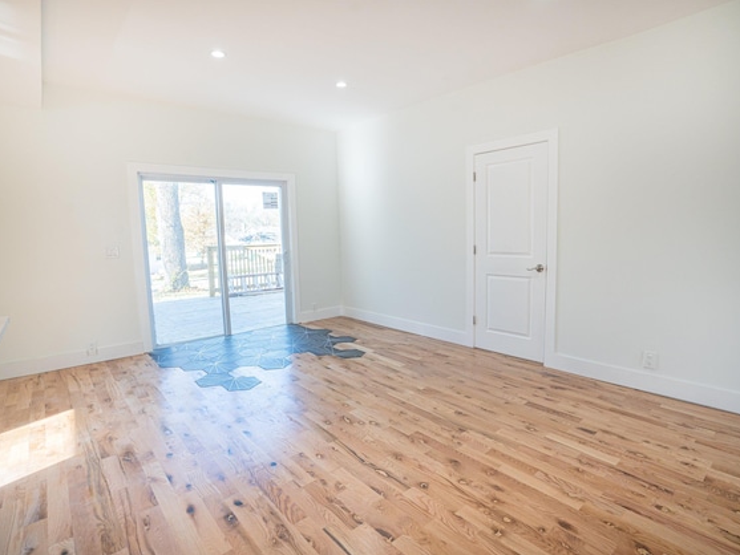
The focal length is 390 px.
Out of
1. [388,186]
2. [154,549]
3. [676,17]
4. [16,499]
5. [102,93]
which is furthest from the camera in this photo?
[388,186]

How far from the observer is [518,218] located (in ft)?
12.8

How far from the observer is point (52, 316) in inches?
154

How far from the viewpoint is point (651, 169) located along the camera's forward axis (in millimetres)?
3035

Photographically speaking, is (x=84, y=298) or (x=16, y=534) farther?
(x=84, y=298)

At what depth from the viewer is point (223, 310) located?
5.18 m

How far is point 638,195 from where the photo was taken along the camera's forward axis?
312 cm

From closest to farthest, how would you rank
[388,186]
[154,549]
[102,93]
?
[154,549]
[102,93]
[388,186]

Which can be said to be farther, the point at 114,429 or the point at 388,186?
the point at 388,186

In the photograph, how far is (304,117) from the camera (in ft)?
16.8

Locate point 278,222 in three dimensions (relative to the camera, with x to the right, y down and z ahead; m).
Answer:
(-1.31, -0.79, 5.62)

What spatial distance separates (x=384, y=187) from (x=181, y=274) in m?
2.81

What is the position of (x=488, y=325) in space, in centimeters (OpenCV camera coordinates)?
(127, 52, 426)

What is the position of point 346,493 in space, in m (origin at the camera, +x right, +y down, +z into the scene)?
(-0.12, 1.11, 2.02)

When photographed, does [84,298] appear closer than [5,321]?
No

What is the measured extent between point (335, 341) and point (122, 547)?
320 cm

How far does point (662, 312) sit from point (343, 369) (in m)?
2.71

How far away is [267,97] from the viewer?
170 inches

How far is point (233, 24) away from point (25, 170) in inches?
103

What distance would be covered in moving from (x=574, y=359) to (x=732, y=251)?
1.40 meters

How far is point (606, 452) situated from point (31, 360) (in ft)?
16.2

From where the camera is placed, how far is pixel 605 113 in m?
3.24

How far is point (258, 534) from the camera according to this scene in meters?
1.75
